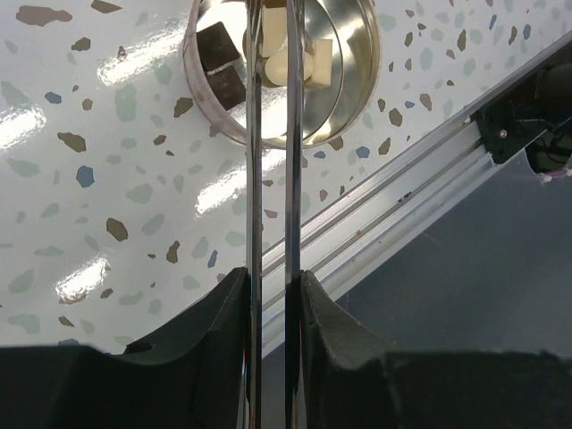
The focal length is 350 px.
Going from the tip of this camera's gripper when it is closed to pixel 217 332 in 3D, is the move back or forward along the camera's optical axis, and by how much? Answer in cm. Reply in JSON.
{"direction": "back", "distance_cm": 6.6}

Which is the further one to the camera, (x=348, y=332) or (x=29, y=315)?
(x=29, y=315)

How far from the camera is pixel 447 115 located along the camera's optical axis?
368mm

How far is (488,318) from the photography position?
0.446 meters

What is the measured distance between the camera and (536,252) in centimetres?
45.7

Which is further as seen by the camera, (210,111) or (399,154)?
(399,154)

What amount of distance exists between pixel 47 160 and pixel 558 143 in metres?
0.518

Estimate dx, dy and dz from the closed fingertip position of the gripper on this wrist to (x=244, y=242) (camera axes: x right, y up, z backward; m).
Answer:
(-0.034, 0.002, -0.164)

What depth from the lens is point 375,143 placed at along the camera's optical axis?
342mm

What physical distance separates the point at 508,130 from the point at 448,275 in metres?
0.178

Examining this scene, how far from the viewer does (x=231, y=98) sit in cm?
26.1

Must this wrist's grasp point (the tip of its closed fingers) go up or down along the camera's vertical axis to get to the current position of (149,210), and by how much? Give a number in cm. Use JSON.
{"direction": "up", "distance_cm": 3.0}

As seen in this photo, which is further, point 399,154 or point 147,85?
point 399,154

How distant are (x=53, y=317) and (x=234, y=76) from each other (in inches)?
9.13

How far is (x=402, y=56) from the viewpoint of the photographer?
335 mm

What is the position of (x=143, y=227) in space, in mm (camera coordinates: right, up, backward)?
(-119, -8, -279)

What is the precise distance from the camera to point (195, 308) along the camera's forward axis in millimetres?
98

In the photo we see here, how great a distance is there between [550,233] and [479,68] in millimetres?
248

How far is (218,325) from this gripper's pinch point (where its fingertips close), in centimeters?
6.3

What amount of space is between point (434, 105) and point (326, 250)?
0.188 m

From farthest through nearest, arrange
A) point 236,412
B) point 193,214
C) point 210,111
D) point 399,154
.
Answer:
point 399,154 → point 193,214 → point 210,111 → point 236,412

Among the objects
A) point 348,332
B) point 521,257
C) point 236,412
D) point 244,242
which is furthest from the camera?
point 521,257

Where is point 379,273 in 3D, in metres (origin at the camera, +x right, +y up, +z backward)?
(0.093, -0.059, -0.371)

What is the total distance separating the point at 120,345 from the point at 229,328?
244 millimetres

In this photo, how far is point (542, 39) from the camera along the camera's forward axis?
1.303 feet

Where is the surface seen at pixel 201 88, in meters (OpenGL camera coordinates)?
(-0.060, 0.086, -0.232)

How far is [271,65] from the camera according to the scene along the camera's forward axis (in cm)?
26.7
